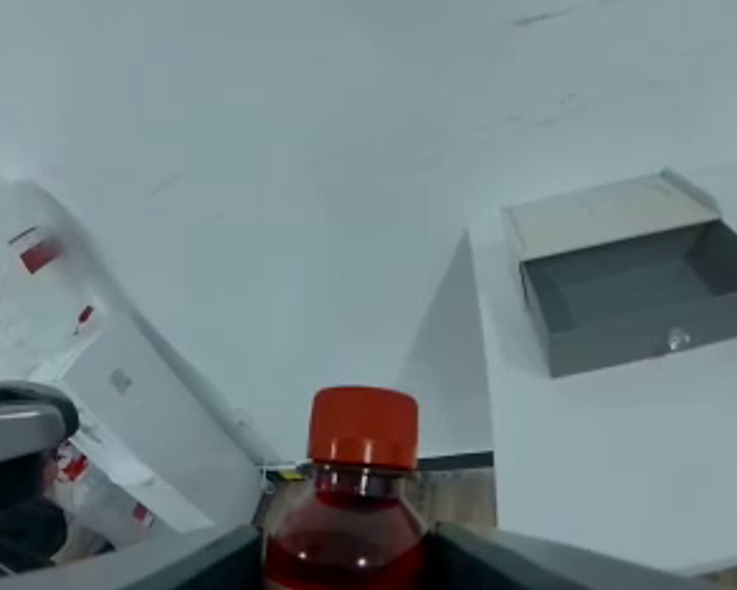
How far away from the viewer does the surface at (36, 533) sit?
0.735 m.
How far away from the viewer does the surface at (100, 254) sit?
0.814 m.
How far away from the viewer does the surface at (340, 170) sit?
0.655 m.
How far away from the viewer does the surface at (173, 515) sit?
0.942 m.
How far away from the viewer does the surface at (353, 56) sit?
0.559 m.
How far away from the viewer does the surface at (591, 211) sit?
0.416 m.
